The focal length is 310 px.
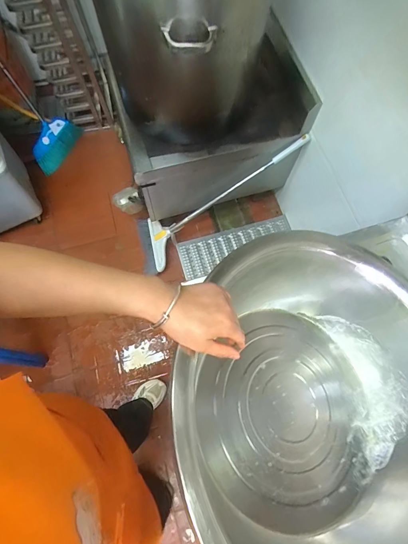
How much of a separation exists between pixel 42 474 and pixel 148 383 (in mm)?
1185

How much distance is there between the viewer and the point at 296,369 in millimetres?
691

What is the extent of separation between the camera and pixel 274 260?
574mm

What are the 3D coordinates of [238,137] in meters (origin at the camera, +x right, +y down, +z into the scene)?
(0.146, -0.561, 1.310)

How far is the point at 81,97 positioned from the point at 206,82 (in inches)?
39.85

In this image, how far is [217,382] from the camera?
0.64 meters

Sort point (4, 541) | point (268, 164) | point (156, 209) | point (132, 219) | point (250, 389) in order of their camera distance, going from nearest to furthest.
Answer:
1. point (4, 541)
2. point (250, 389)
3. point (268, 164)
4. point (156, 209)
5. point (132, 219)

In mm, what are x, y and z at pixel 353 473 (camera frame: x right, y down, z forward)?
(302, 408, 635)

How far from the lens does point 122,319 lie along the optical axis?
146.3 centimetres

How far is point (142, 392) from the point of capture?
134.0cm

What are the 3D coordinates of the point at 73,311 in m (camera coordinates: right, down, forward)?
(-0.153, 0.046, 0.368)

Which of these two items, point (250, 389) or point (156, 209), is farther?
point (156, 209)

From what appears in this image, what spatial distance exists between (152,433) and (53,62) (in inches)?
68.74

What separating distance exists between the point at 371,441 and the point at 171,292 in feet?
1.94

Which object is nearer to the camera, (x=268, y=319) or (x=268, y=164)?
(x=268, y=319)

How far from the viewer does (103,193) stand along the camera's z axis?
1658 mm

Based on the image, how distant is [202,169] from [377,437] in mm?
1036

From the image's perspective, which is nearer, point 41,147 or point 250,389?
point 250,389

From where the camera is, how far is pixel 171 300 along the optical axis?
0.39 meters

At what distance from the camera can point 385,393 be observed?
0.68 meters

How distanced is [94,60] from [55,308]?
2111mm

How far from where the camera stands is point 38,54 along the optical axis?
140.7 cm

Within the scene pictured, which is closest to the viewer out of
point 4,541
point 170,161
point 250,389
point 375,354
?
point 4,541
